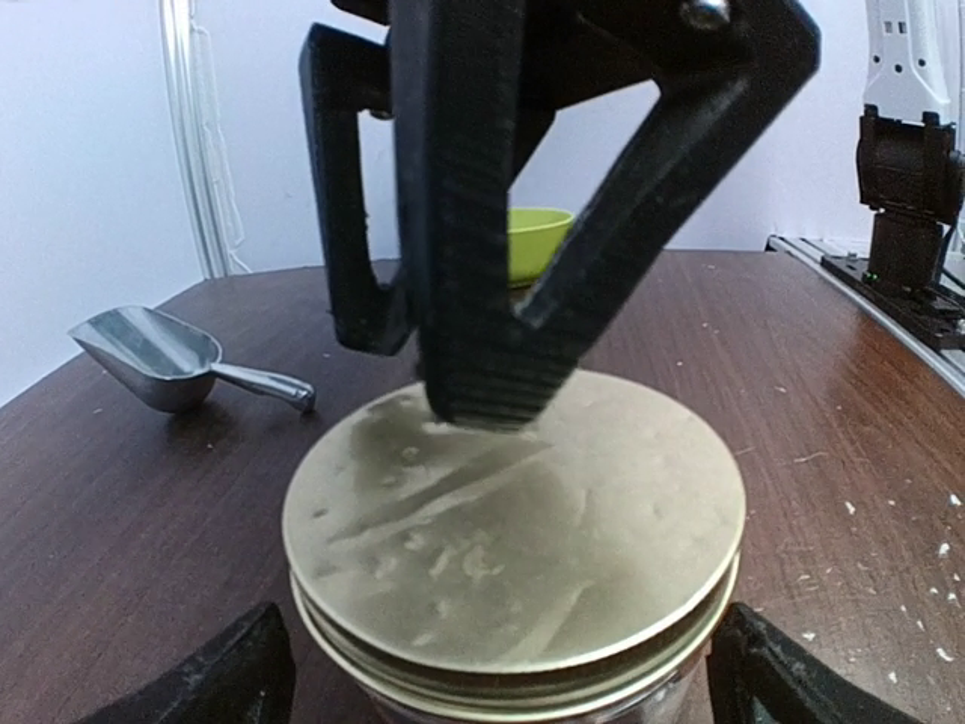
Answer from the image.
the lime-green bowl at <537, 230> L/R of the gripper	right
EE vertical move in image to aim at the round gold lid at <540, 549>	up
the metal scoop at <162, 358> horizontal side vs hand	left
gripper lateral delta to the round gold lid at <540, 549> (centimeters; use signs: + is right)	0.6
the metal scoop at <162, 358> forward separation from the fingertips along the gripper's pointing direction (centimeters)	18.2
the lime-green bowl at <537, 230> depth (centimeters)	36.9
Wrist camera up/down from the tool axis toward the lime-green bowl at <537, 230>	up
